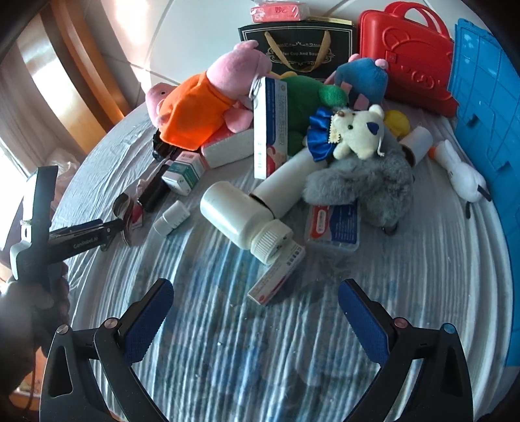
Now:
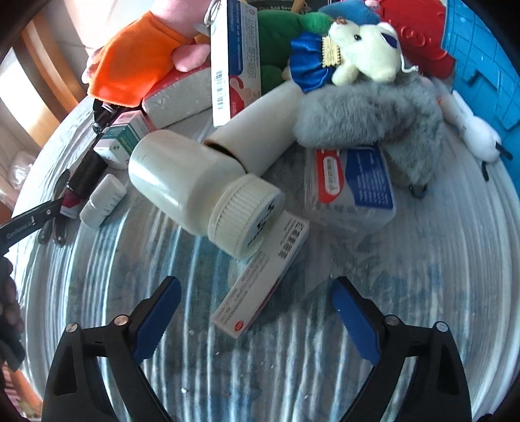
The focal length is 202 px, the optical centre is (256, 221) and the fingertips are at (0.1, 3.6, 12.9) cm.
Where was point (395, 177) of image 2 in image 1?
[370, 220]
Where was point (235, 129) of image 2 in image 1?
[269, 188]
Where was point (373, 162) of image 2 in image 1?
[350, 213]
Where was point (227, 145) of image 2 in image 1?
[264, 200]
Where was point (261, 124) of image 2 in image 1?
[284, 186]
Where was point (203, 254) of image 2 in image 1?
[243, 260]
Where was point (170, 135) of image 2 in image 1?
[230, 187]
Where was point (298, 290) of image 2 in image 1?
[297, 285]
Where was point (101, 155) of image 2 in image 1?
[167, 183]
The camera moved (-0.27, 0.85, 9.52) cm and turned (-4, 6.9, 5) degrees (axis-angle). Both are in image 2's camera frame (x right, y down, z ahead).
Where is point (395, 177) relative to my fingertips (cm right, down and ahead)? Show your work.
In image 1: (370, 220)
Lens distortion: too large to triangulate
Depth by eye ≈ 12.7 cm
Right of the camera ≈ 10.8 cm
Down from the camera ≈ -3.5 cm
From the fingertips = (right, down, depth) - fingertips = (10.8, -3.5, 12.7) - (0.1, 3.6, 12.9) = (10.7, -7.1, -0.2) cm
Would closing now pinch that exact spot? no
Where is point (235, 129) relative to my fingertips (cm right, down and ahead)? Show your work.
In image 1: (269, 188)
Lens distortion: too large to triangulate
Depth by eye ≈ 11.8 cm
Right of the camera ≈ -1.4 cm
Down from the camera ≈ -5.9 cm
From the fingertips = (right, down, depth) - fingertips = (-1.4, -5.9, 11.8) - (0.1, 3.6, 12.9) = (-1.5, -9.5, -1.1) cm
Would closing now pinch that exact spot? no
